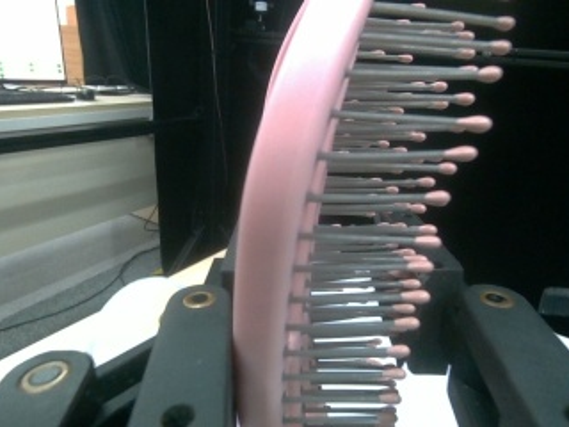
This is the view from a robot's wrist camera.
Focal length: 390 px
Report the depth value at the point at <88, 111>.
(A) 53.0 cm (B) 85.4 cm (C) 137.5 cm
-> (C) 137.5 cm
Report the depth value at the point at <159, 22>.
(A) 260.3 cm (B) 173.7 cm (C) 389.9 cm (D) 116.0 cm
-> (D) 116.0 cm
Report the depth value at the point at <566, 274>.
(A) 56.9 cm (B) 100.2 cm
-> (B) 100.2 cm
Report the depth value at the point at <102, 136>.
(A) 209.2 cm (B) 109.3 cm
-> (B) 109.3 cm
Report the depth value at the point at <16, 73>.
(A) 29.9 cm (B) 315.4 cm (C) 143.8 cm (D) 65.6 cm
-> (C) 143.8 cm
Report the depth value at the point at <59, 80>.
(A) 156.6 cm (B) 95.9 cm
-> (A) 156.6 cm
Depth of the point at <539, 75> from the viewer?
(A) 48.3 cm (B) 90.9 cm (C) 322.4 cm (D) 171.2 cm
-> (B) 90.9 cm
